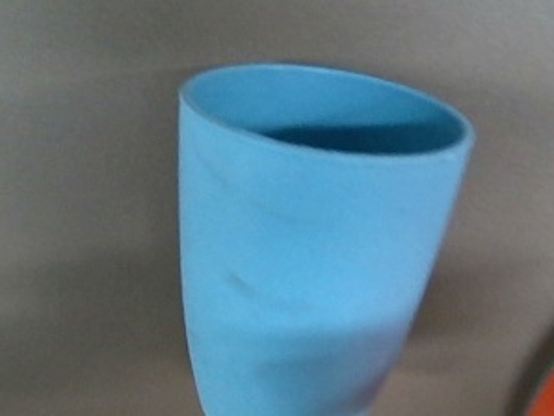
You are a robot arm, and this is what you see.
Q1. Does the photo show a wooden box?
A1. no

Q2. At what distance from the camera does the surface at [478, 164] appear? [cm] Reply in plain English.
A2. The depth at the surface at [478, 164] is 23.4 centimeters.

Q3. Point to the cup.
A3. [311, 259]

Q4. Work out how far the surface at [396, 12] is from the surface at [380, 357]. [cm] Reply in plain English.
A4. A straight line from the surface at [396, 12] to the surface at [380, 357] would be 10.5 centimeters long.

